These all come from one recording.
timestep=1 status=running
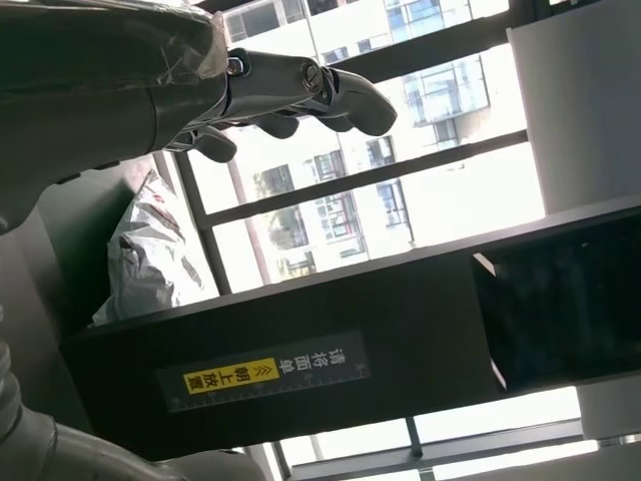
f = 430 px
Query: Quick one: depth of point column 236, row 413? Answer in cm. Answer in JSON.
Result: {"result_cm": 44.7}
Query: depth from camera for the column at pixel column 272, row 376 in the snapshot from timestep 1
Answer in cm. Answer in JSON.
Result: {"result_cm": 43.9}
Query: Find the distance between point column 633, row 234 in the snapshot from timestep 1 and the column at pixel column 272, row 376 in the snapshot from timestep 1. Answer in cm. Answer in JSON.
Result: {"result_cm": 35.9}
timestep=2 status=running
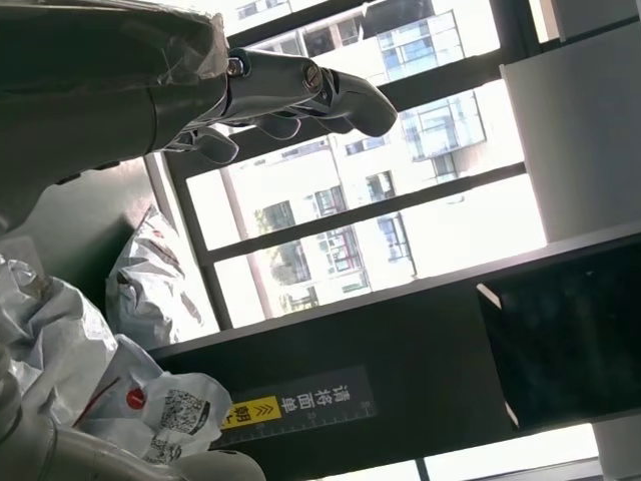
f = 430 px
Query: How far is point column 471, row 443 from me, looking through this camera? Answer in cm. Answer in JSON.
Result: {"result_cm": 41.5}
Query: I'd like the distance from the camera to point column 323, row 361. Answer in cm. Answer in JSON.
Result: {"result_cm": 41.3}
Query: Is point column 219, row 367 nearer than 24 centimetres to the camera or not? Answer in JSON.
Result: {"result": false}
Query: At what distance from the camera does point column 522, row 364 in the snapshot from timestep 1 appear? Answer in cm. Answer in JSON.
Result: {"result_cm": 43.2}
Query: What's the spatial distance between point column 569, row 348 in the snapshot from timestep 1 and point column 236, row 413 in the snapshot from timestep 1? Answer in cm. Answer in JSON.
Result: {"result_cm": 33.5}
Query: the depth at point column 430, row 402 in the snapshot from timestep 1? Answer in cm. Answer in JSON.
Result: {"result_cm": 43.9}
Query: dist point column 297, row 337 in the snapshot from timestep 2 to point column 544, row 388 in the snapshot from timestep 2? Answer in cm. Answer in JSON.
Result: {"result_cm": 23.1}
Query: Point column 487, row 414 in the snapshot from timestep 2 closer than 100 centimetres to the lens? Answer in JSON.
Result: {"result": true}
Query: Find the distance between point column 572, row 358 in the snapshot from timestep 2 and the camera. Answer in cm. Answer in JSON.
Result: {"result_cm": 40.8}
